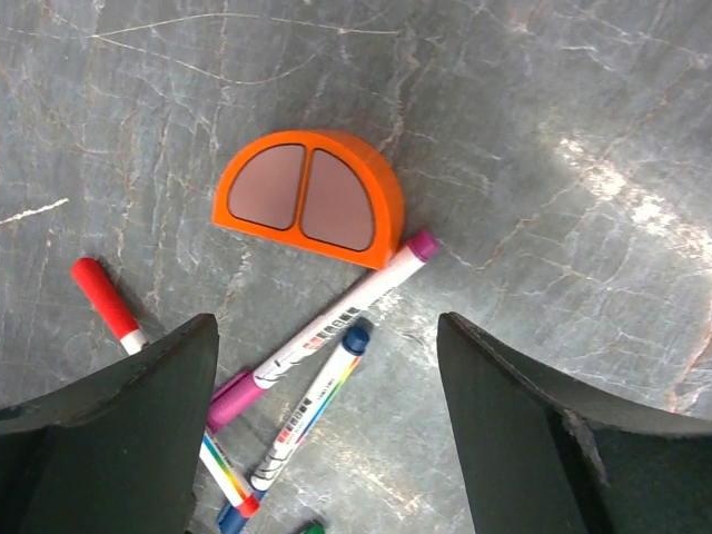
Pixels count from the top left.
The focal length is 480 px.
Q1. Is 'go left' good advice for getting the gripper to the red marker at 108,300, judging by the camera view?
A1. yes

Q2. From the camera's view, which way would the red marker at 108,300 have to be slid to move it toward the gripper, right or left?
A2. right

